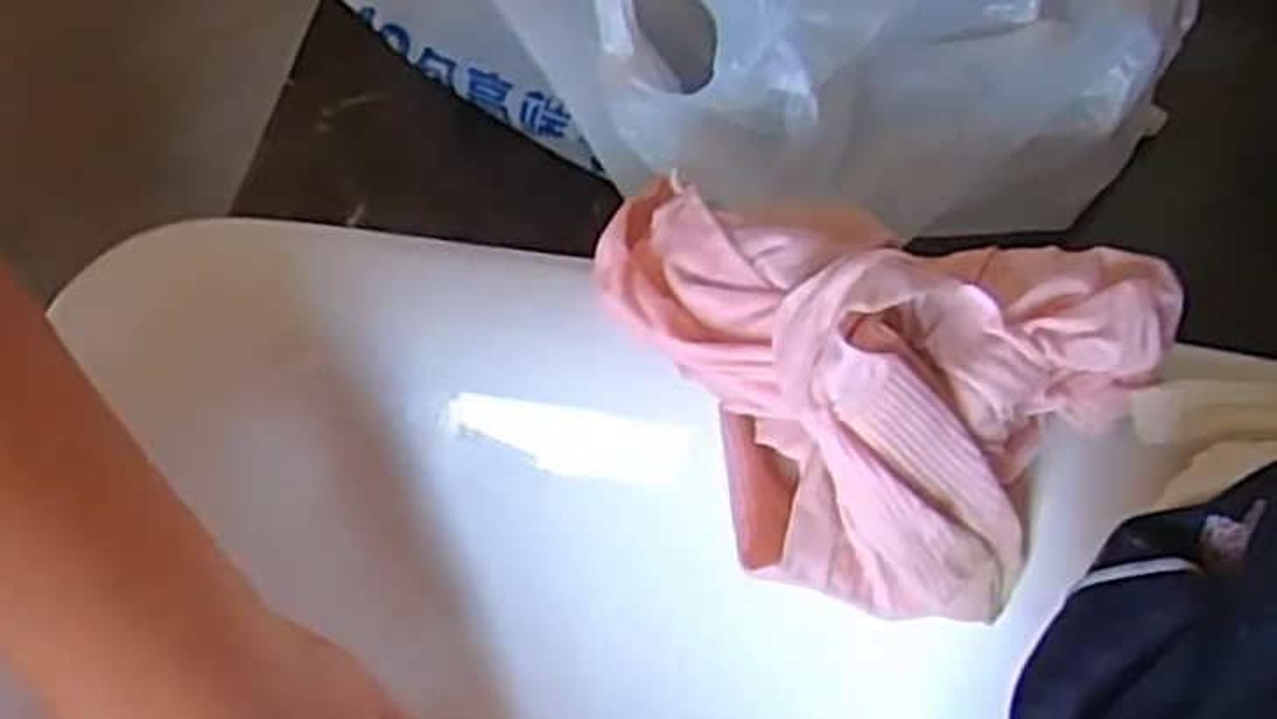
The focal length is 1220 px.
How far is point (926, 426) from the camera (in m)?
0.281
